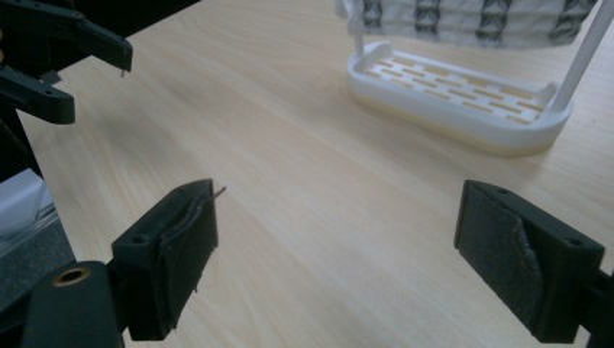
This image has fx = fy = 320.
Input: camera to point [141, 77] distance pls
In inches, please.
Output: ~14.7 in
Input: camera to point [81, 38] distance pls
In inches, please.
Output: ~9.4 in
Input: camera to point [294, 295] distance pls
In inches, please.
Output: ~7.0 in
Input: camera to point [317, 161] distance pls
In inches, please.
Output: ~9.5 in
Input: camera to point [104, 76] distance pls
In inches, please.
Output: ~15.5 in
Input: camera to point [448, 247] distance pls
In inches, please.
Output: ~7.0 in
